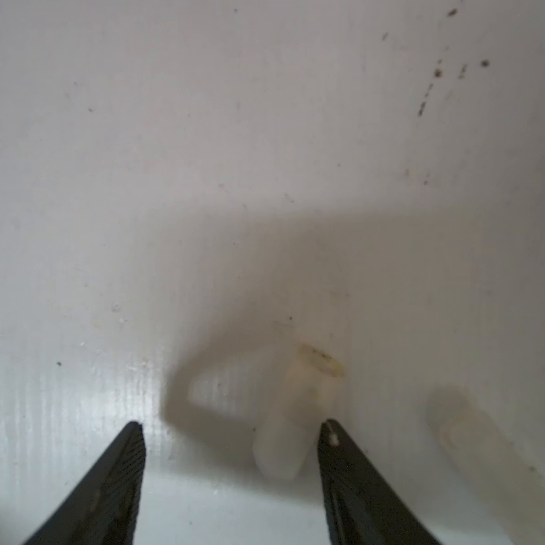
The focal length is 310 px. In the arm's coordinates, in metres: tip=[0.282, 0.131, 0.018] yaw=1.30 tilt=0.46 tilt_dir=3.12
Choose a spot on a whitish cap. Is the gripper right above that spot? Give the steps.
Whitish cap: pixel (286, 425)
Going straight down, the gripper lands at: (231, 422)
Offset right in the image ≈ 0.018 m
Offset up in the image ≈ 0.001 m
Image right, in the arm's axes = (cos(yaw), sin(yaw)) = (cos(1.30), sin(1.30)) = (0.267, 0.964)
Image up, in the arm's axes = (-sin(yaw), cos(yaw)) = (-0.964, 0.267)
Move = offset right × image right + offset up × image up = 0.018 × (0.267, 0.964) + 0.001 × (-0.964, 0.267) = (0.004, 0.018) m
New position = tip + move = (0.282, 0.131) + (0.004, 0.018) = (0.286, 0.149) m
Distance to move = √(0.004² + 0.018²) = 0.018 m
Lined up (within 0.02 m)? 0.018 < 0.02, so yes
